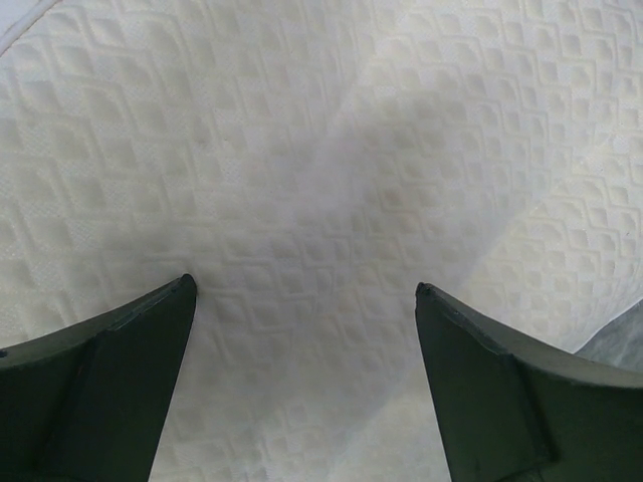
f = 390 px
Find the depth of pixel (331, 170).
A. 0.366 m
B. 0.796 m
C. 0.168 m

C

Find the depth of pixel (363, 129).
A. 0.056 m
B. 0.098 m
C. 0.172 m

C

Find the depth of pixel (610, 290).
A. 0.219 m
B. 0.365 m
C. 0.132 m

A

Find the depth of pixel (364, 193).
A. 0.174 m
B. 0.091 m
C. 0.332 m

A

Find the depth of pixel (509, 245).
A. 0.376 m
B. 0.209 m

B

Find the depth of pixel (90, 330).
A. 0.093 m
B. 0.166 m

A

